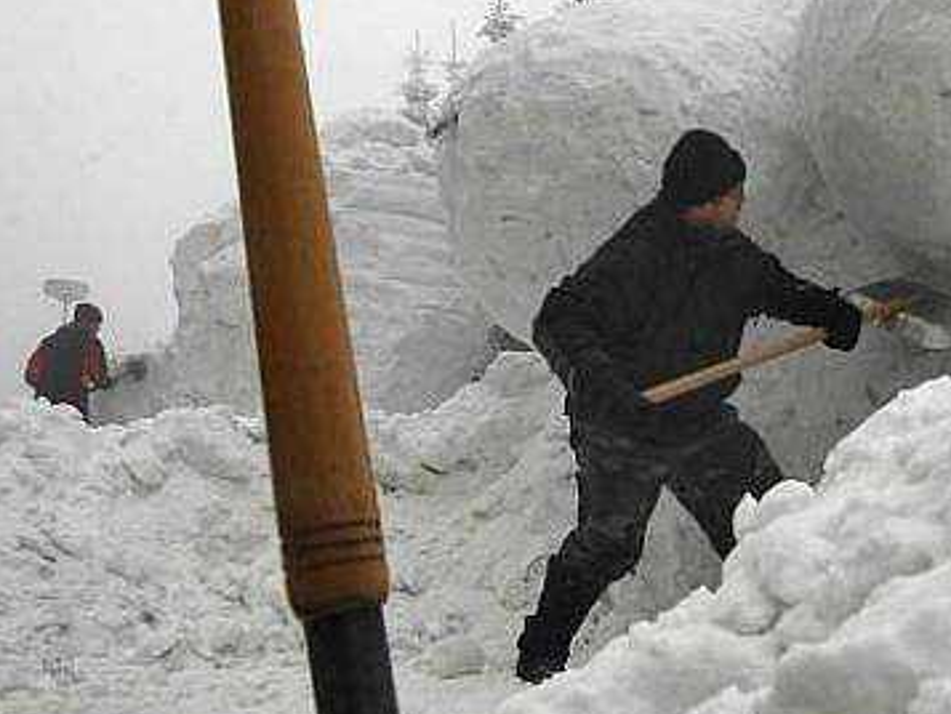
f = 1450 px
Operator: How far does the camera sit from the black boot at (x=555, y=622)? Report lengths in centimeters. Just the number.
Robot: 493.4
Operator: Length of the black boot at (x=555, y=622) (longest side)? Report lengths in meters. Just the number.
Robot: 0.406
